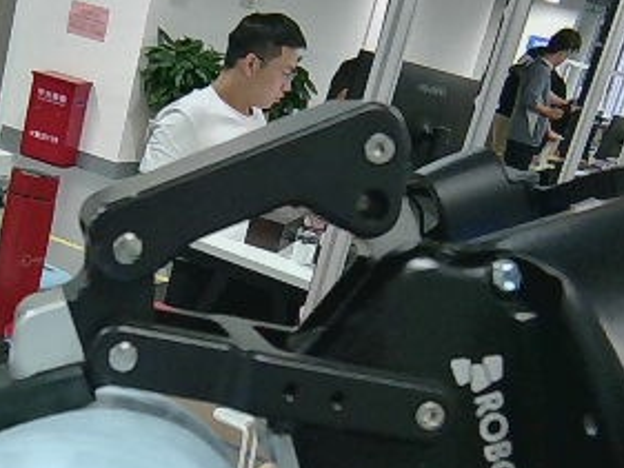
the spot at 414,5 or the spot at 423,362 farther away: spot at 414,5
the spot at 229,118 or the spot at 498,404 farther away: spot at 229,118
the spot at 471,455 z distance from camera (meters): 0.20
